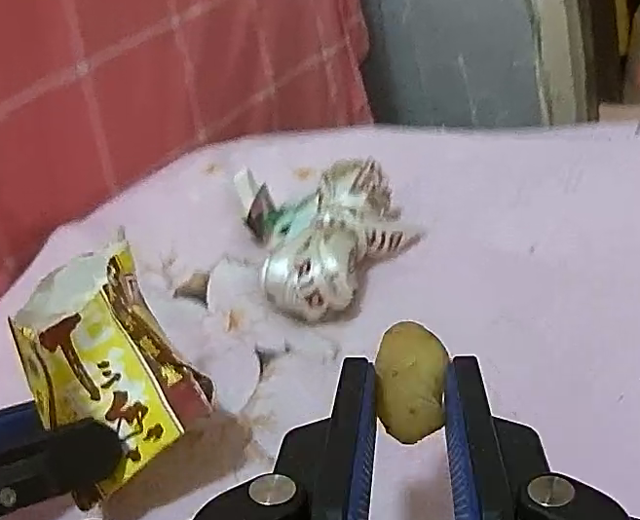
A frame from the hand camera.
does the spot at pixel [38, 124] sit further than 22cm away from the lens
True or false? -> True.
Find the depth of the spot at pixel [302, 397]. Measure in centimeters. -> 19.4cm.
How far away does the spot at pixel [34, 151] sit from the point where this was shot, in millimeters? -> 385mm.
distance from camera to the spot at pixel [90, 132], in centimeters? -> 42.2cm.
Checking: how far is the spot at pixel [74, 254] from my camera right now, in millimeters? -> 352mm.
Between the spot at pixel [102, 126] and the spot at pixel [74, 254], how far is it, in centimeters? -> 12.7cm.
